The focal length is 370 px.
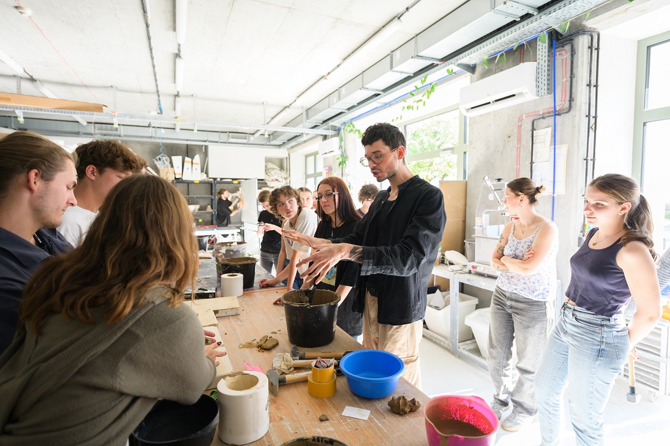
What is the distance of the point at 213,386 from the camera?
1.10 m

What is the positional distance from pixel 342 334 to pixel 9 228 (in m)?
1.19

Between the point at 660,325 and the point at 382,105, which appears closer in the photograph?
the point at 660,325

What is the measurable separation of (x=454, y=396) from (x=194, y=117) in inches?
297

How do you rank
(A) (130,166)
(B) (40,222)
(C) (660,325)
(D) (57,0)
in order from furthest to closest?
(D) (57,0), (C) (660,325), (A) (130,166), (B) (40,222)

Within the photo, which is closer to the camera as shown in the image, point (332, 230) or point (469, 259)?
point (332, 230)

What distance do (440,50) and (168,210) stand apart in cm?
351

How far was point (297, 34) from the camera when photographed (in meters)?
3.77

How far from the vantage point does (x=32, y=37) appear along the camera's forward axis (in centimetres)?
384

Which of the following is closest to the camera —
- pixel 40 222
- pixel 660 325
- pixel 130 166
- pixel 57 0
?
pixel 40 222

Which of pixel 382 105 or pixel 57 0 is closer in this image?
pixel 57 0

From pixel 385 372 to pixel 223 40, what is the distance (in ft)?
12.8

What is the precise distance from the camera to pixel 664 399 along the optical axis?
270 centimetres

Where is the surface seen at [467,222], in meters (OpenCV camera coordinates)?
(1.48, 0.00, 4.09)

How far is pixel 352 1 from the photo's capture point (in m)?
3.14

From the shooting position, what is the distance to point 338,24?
11.6 ft

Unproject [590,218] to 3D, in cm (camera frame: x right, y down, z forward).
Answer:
(133, -2, 190)

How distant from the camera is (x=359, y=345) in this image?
1444 millimetres

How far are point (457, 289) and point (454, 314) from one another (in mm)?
263

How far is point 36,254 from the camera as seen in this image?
111cm

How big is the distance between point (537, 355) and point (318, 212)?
5.77ft

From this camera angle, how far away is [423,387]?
3035 millimetres

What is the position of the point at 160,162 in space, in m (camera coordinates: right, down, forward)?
(-4.19, -1.45, 8.77)
